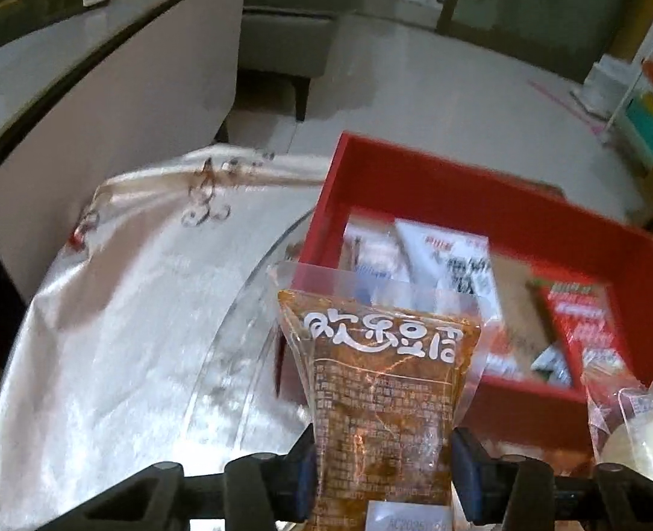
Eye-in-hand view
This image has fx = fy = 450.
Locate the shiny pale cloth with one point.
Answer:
<132, 299>
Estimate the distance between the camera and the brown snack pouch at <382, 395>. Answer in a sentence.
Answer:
The camera's distance to the brown snack pouch at <382, 395> comes out to 13.5 centimeters.
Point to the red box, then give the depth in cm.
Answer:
<506, 202>, 33.0 centimeters
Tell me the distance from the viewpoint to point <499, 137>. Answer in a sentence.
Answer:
Relative to the camera, point <499, 137> sits at a depth of 108.1 centimeters.
